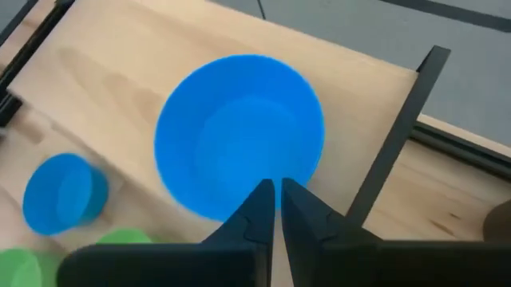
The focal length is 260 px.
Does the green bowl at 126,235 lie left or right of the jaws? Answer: The green bowl at 126,235? left.
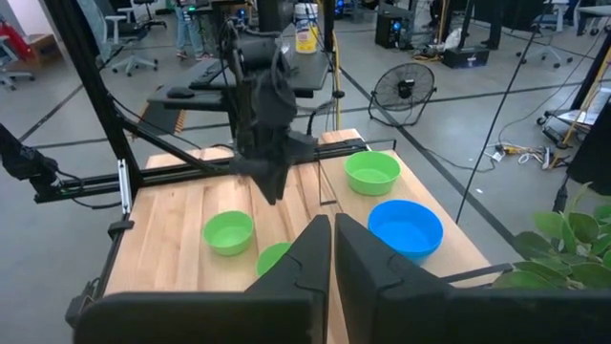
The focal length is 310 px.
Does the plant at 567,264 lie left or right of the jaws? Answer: The plant at 567,264? right.
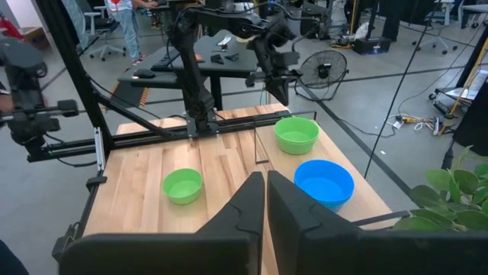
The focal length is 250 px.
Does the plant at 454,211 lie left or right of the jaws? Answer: The plant at 454,211? right.
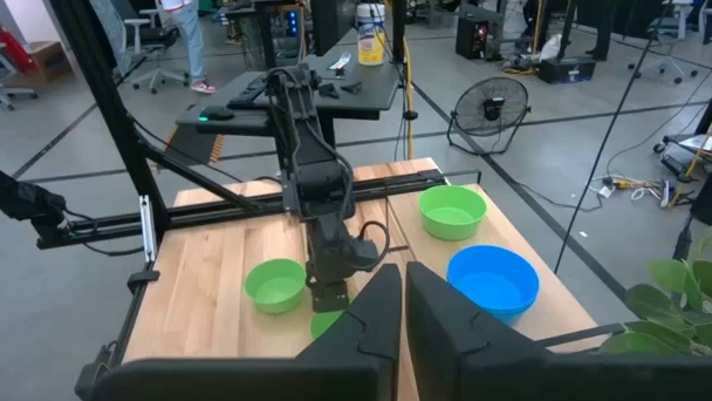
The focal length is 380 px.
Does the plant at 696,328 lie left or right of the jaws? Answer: The plant at 696,328? right.
